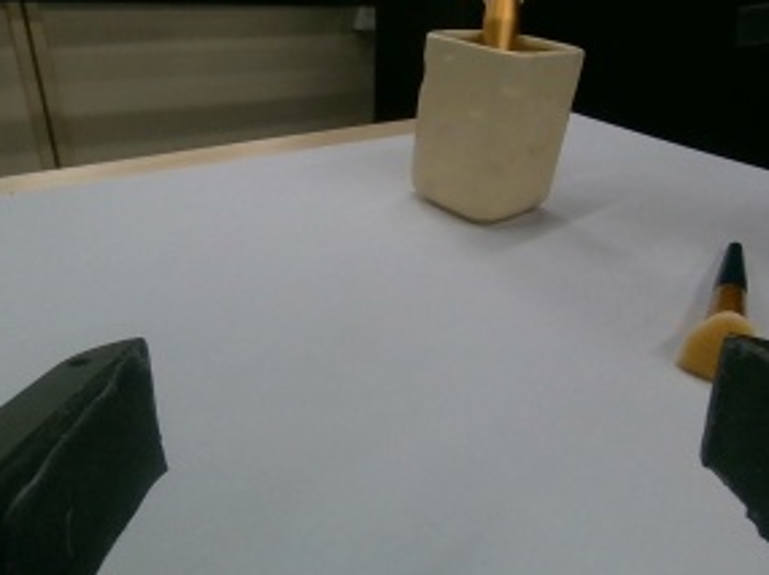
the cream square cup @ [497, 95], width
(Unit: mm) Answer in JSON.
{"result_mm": 96}
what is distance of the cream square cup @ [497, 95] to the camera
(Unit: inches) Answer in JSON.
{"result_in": 13.6}
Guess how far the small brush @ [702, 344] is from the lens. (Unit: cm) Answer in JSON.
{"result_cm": 26.8}
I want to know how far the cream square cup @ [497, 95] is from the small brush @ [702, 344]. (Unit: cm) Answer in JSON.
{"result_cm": 18.1}
